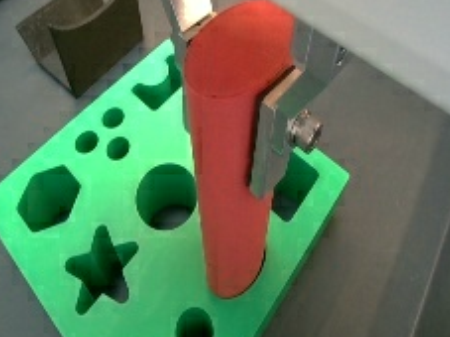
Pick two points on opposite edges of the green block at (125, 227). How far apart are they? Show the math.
True size ≈ 23.1 cm
Edges: (30, 159), (262, 326)
Size in pixels = √((262 - 30)² + (326 - 159)²) = 286 px
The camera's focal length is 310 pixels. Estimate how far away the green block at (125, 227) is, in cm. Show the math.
Distance from the camera = focal length · true size / size in pixels = 310 · 23.1 / 286 = 25.0 cm
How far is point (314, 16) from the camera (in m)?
0.08
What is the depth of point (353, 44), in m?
0.07
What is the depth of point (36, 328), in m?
0.27
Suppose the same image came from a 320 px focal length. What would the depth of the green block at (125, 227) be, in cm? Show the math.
Distance from the camera = focal length · true size / size in pixels = 320 · 23.1 / 286 = 25.8 cm
